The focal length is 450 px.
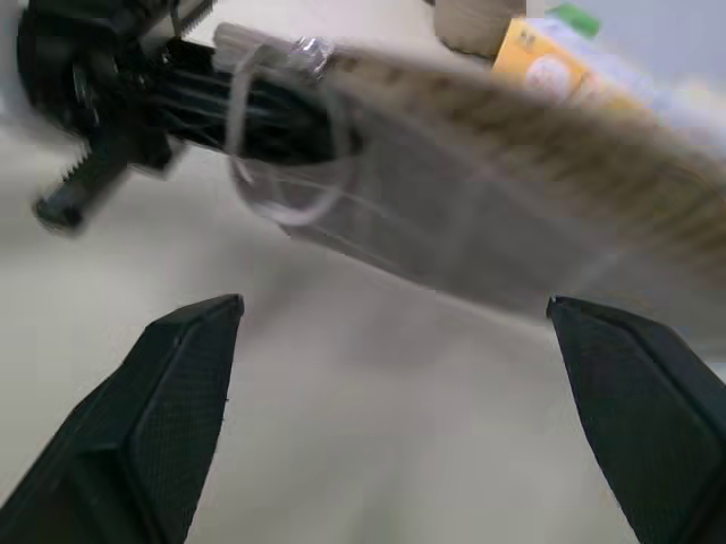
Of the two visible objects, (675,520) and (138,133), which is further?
(138,133)

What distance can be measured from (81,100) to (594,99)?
1.284 feet

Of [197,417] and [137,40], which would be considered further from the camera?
[137,40]

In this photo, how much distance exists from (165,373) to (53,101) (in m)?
0.128

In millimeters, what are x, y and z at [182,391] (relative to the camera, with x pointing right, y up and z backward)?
(-27, -18, -68)

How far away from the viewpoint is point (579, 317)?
0.089m

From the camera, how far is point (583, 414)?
0.087 metres

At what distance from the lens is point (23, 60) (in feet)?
0.451

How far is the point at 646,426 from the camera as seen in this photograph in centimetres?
6.7

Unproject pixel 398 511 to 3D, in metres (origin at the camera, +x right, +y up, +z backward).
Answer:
(0.015, -0.089, -0.164)

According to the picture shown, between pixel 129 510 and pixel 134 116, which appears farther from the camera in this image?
pixel 134 116

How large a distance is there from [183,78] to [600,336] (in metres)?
0.141

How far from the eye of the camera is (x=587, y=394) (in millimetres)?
85

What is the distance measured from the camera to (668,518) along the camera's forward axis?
0.064 metres

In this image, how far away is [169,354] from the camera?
0.068 metres

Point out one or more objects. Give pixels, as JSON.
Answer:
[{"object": "pouch", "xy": [509, 215]}]

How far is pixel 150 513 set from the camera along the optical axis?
0.198 ft

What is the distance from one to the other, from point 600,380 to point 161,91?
148 millimetres
